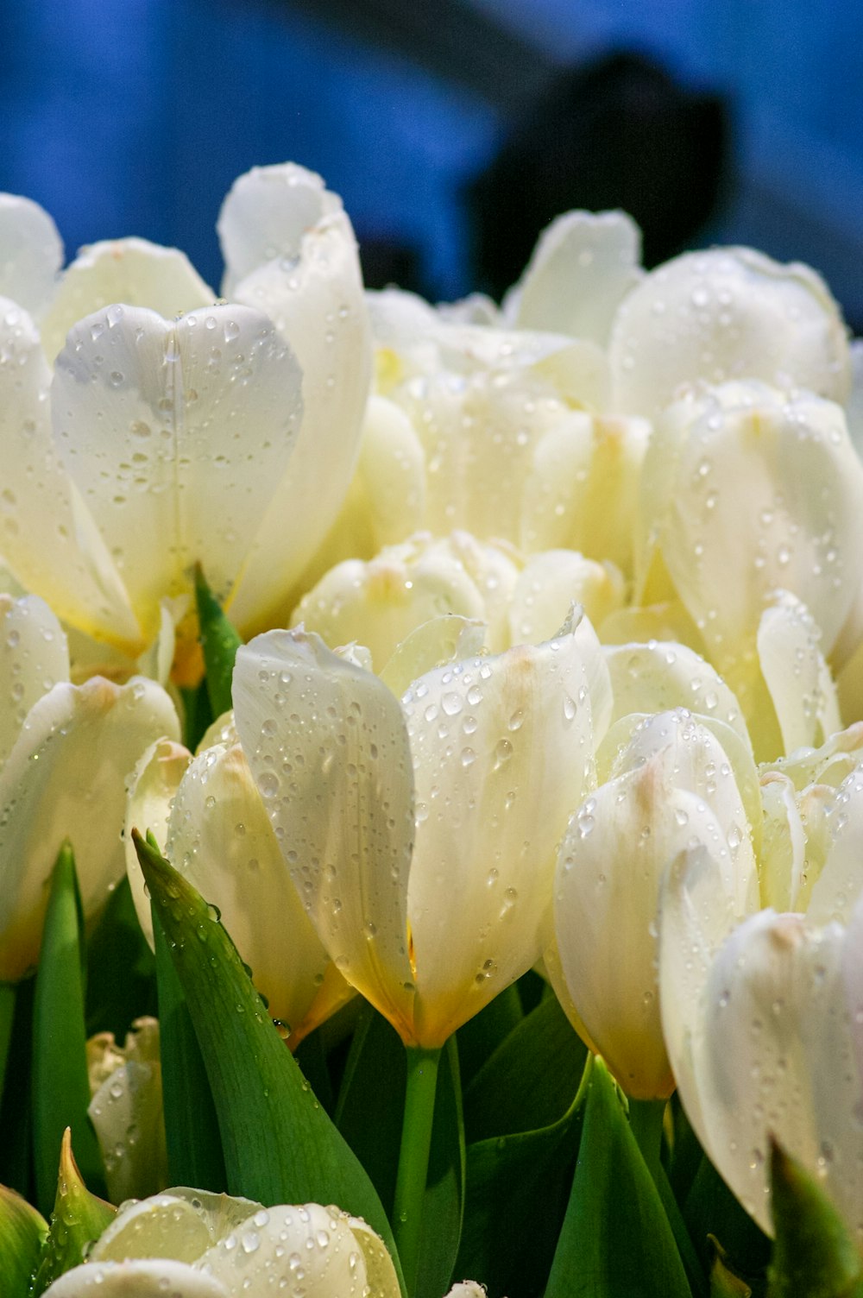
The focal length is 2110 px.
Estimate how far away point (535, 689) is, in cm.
26.2
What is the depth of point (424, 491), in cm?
35.3
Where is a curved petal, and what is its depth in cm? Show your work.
Location: (327, 347)
Endpoints: (261, 623), (300, 167)
Size in the image = √((300 - 261)² + (623 - 167)²) = 458 px
Physical size ≈ 7.3 cm
Distance = focal length · physical size / size in the image = 2110 · 7.3 / 458 = 33.6 cm
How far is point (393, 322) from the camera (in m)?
0.399
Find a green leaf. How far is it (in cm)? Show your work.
Location: (61, 1038)
Endpoints: (48, 1210), (66, 841)
Size in the image = √((66 - 48)² + (1210 - 841)²) = 369 px
Physical size ≈ 5.1 cm
Distance = focal length · physical size / size in the image = 2110 · 5.1 / 369 = 29.2 cm
